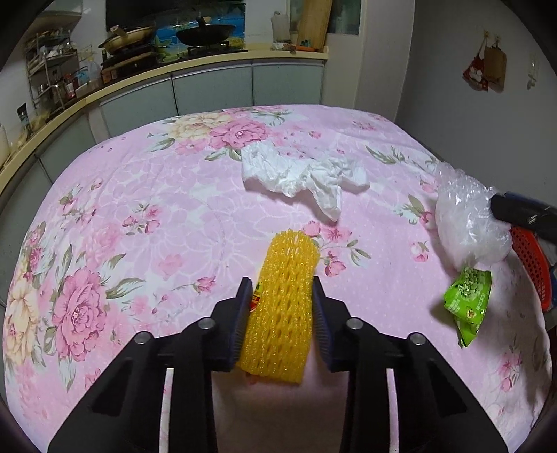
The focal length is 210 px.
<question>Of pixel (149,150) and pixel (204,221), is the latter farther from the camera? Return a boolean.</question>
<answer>false</answer>
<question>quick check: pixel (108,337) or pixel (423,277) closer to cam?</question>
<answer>pixel (108,337)</answer>
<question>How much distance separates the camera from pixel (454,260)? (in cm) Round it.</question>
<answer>13 centimetres</answer>
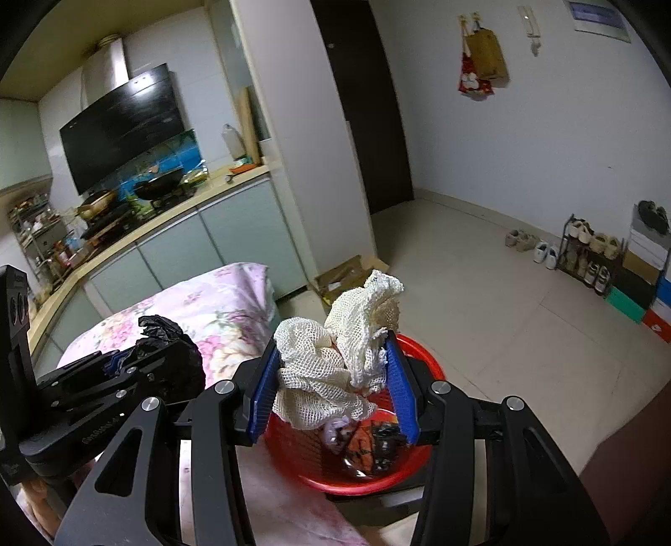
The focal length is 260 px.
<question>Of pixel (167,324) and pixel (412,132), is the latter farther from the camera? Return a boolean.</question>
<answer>true</answer>
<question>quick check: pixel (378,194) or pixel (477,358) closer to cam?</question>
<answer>pixel (477,358)</answer>
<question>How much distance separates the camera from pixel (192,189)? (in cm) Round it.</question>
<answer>126 centimetres</answer>
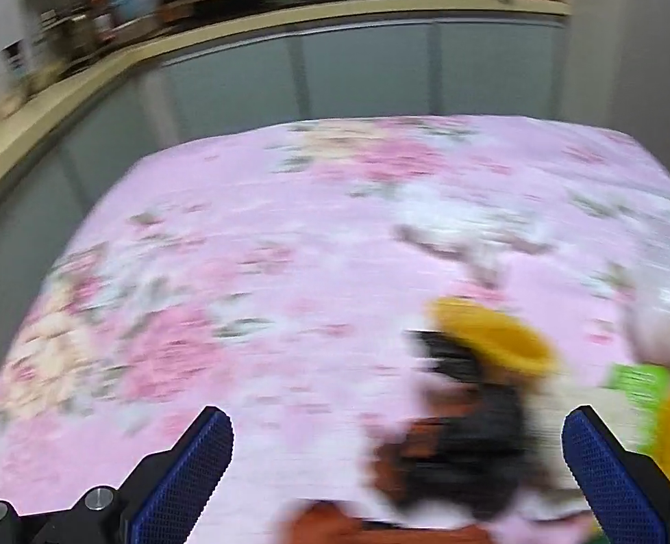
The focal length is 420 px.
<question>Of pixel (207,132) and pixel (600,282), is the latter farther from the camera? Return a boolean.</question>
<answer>false</answer>
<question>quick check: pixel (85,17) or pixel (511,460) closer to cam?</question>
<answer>pixel (511,460)</answer>
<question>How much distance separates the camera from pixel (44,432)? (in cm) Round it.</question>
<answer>23 centimetres</answer>
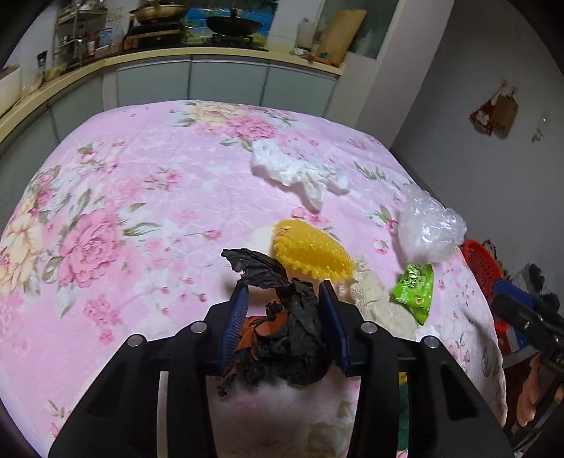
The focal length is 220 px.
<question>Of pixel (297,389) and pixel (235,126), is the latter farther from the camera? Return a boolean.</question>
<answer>true</answer>
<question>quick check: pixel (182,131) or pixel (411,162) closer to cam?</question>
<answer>pixel (182,131)</answer>
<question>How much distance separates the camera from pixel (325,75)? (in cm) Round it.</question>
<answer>89 centimetres</answer>
